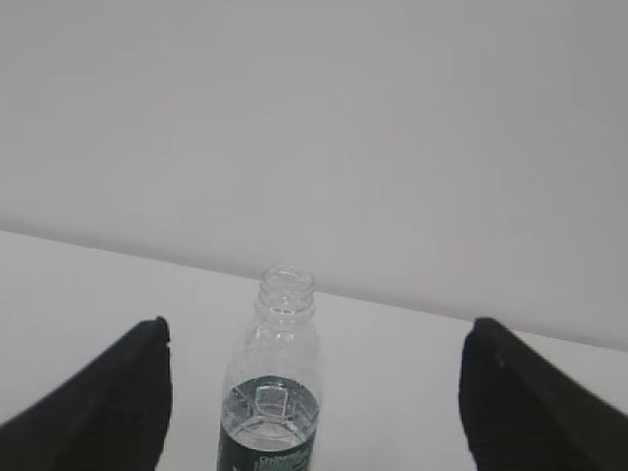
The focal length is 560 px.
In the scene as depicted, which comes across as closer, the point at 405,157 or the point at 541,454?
the point at 541,454

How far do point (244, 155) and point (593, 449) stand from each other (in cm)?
52.6

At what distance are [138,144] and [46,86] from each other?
10.7cm

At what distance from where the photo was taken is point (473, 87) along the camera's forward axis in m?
0.507

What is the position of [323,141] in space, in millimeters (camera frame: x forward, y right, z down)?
(555, 10, -93)

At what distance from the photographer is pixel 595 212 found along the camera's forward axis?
54.0cm

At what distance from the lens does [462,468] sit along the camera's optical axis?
0.420 m

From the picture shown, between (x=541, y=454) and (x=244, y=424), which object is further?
(x=244, y=424)

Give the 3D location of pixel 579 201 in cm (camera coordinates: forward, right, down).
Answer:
(53.8, 25.4, -3.3)

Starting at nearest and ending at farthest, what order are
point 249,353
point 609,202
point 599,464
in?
point 599,464 → point 249,353 → point 609,202

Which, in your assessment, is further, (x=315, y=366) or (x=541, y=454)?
(x=315, y=366)

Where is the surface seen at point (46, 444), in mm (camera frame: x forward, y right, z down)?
(76, -35, 27)

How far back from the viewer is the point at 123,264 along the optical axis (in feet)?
2.007

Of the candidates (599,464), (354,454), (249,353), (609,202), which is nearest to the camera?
(599,464)

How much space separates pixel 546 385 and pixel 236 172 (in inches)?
20.42

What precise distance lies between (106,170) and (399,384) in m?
0.379

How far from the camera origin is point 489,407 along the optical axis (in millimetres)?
104

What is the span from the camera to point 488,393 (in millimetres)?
104

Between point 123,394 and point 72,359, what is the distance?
0.423 metres

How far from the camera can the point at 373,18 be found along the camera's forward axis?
1.619ft

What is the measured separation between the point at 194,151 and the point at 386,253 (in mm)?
230

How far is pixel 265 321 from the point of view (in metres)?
0.298

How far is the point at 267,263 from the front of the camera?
0.630 m
